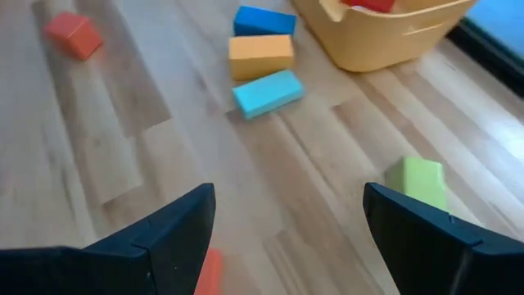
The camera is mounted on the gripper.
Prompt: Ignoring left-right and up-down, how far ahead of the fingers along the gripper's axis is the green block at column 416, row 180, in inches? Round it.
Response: 3 in

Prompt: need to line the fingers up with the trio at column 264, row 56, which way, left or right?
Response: Left

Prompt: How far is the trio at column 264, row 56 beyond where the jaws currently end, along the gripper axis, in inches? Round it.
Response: 6 in

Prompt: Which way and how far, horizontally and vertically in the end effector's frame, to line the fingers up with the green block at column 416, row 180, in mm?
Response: Right 100 mm, down 36 mm

